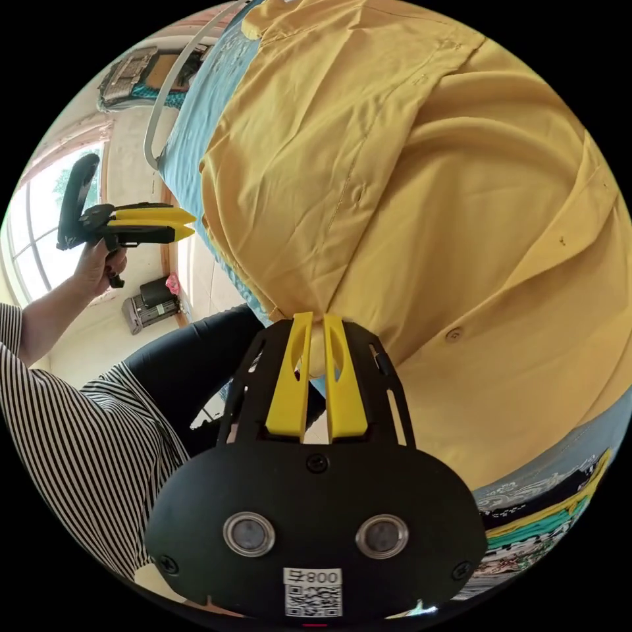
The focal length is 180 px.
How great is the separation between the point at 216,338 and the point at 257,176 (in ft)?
0.90

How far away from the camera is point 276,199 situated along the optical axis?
0.14 meters

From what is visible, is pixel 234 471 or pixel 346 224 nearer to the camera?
pixel 234 471

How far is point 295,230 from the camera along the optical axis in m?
0.14

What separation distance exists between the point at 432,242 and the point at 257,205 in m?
0.15

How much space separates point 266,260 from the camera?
0.16 m

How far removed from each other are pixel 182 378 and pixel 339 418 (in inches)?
12.04

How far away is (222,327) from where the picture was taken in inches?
12.76

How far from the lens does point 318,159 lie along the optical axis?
0.337ft

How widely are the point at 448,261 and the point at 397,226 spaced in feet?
0.13

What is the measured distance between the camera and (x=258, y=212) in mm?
150

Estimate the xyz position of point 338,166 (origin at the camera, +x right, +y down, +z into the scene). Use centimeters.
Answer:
(1.4, -10.7, 9.9)

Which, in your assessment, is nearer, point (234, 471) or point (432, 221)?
point (234, 471)

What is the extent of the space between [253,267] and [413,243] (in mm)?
144

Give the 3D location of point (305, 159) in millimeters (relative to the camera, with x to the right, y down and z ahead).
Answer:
(-9, -123, 107)

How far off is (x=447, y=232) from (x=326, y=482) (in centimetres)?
13.1

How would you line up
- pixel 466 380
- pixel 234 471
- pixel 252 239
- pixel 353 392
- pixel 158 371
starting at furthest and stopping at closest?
pixel 158 371 > pixel 252 239 > pixel 466 380 > pixel 353 392 > pixel 234 471

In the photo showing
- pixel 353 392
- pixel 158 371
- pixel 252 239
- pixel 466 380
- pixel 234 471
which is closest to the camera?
pixel 234 471

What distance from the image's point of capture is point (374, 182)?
93 mm

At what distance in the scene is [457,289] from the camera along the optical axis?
3.68 inches

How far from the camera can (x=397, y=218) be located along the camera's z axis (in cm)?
9.8

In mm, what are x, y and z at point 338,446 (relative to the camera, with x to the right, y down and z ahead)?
(6, 38, 49)

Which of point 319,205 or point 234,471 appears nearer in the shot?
point 234,471
